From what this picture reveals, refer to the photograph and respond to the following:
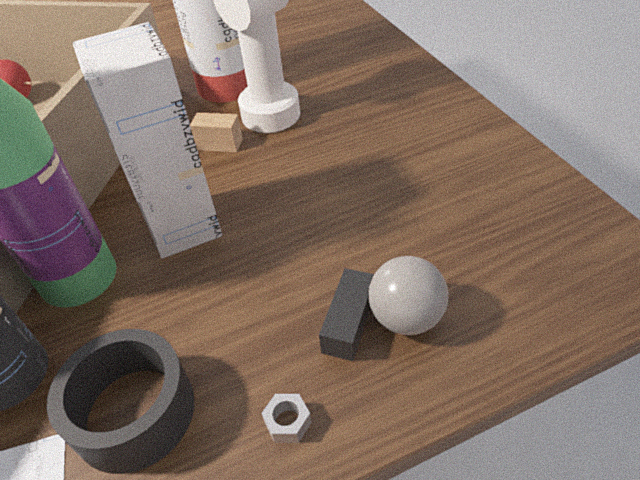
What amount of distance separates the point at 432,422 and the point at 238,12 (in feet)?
1.489

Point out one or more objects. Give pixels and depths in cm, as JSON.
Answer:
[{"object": "nut", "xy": [286, 405], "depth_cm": 43.1}, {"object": "box", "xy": [150, 134], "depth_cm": 46.4}]

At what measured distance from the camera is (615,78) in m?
2.163

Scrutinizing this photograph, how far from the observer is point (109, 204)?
2.051 feet

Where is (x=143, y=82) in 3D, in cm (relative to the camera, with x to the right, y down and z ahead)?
(-14.0, -12.4, 43.2)

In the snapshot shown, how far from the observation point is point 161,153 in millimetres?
481

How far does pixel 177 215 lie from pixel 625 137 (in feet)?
6.106

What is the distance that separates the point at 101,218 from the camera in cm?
61.0

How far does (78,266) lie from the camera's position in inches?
19.66

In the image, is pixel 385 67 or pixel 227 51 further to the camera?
pixel 385 67

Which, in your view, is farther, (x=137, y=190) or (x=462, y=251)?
(x=462, y=251)

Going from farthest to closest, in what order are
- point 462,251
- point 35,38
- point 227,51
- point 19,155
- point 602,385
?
point 602,385 → point 35,38 → point 227,51 → point 462,251 → point 19,155

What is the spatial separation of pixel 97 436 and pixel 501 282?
0.362 metres

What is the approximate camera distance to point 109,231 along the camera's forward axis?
0.595 metres

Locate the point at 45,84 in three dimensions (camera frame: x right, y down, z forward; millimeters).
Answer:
(-410, -232, 817)

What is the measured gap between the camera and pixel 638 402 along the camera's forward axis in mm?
1259

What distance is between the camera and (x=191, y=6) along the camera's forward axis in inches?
25.94

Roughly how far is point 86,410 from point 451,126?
1.666ft
